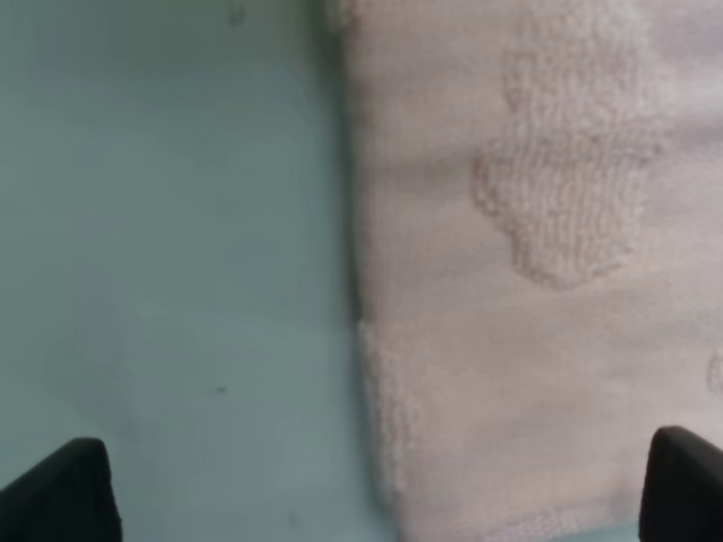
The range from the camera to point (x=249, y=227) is 0.13 m.
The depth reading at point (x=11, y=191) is 0.12 m.
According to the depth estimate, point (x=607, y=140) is 0.12 m from the camera.
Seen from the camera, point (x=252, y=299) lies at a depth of 0.13 m.
